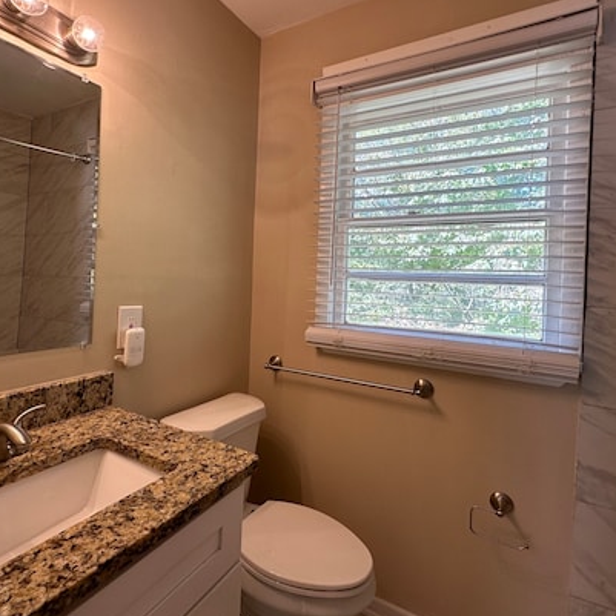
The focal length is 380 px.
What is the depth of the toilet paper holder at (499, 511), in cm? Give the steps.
Endpoints: (470, 506), (529, 548)
Physical size ~ 23.9 cm
Size in the image = sqrt((529 - 470)**2 + (548 - 506)**2) = 72 px
Distance = focal length * physical size / size in the image = 380 * 23.9 / 72 = 126.1 cm
